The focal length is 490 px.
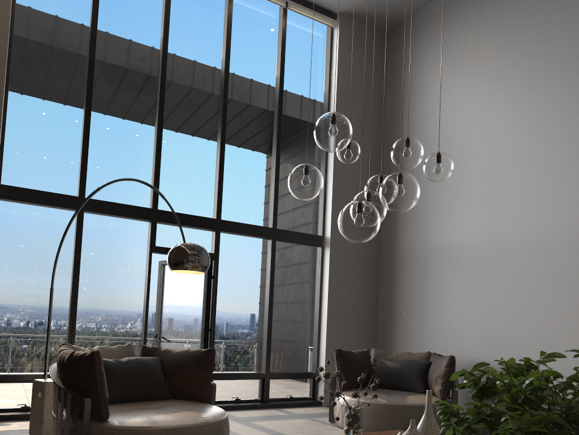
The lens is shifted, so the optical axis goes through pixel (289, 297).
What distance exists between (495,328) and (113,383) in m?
4.33

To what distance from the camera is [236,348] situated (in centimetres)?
683

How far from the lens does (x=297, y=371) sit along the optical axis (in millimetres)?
7315

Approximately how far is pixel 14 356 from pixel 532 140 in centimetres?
632

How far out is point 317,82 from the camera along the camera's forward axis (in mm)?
7640

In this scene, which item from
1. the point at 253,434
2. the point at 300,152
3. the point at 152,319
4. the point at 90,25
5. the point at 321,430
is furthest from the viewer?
the point at 152,319

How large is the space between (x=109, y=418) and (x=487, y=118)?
5576 millimetres

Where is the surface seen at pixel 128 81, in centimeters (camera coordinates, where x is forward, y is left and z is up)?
(619, 201, 270)

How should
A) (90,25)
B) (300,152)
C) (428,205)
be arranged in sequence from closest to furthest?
(90,25), (428,205), (300,152)

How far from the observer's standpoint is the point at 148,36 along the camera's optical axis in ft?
20.8

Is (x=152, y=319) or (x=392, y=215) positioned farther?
(x=152, y=319)

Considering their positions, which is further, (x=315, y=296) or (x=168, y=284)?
(x=315, y=296)

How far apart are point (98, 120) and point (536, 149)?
16.9 feet

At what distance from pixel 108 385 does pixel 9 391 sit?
82.4 inches

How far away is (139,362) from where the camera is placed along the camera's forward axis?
14.3ft

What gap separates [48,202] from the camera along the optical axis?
5600 mm

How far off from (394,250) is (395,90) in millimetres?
2540

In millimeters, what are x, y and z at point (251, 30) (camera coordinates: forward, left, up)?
(7083, 546, 3828)

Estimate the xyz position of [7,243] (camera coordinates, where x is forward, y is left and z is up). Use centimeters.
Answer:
(547, 312, 60)

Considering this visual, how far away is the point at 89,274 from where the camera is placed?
5.90 meters

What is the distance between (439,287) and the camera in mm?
6715

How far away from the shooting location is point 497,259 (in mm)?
5946

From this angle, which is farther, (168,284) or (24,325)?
(168,284)
